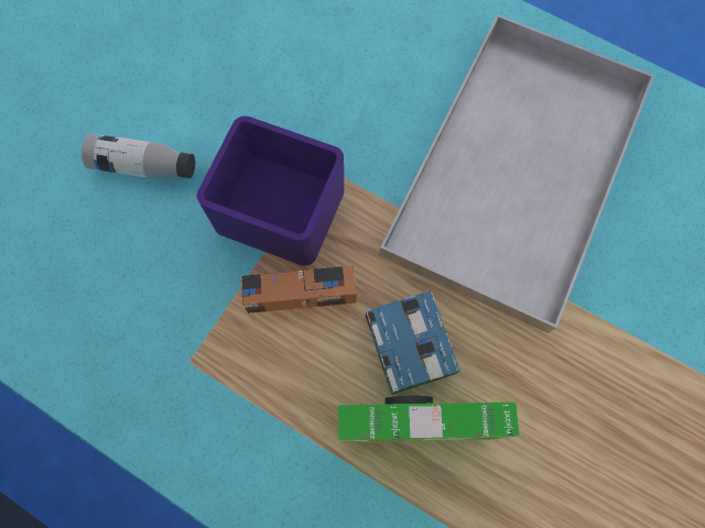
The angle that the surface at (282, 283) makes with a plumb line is 90 degrees.
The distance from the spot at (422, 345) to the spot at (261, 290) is 0.19 metres.
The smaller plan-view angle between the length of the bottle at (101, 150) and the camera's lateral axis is 9 degrees.
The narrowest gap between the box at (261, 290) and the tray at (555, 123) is 0.04 metres.
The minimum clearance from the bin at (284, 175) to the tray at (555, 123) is 0.07 metres.
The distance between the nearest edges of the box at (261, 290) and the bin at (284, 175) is 0.02 metres.
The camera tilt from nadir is 18 degrees.
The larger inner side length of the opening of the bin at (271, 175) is 0.12 metres.
